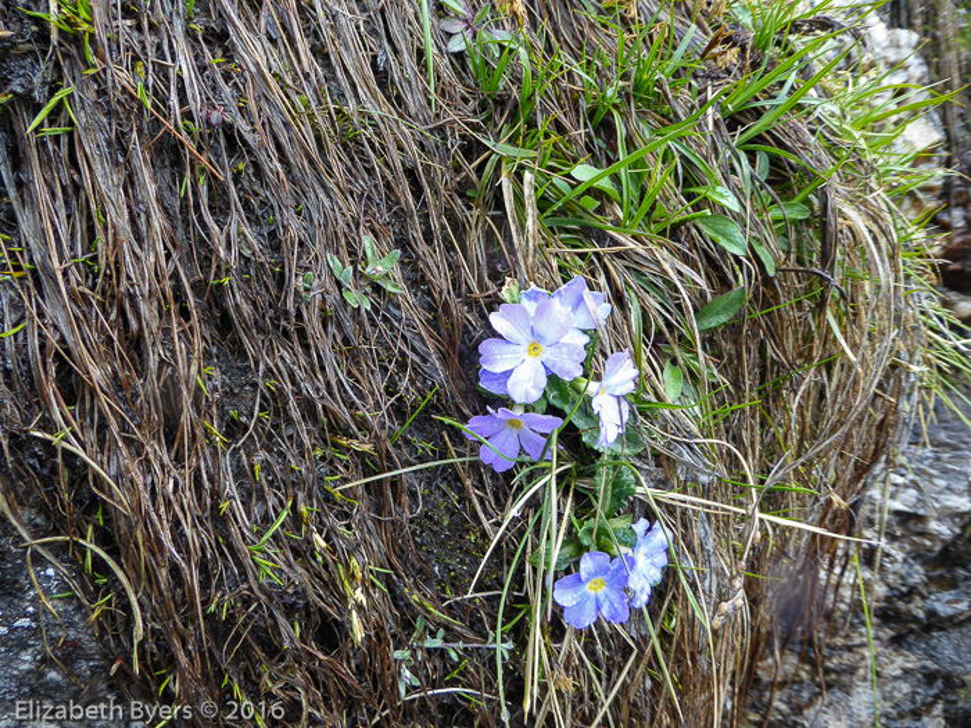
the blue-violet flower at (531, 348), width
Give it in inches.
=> 1.0
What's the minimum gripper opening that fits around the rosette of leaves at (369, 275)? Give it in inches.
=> 0.5
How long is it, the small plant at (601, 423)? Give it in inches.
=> 3.0
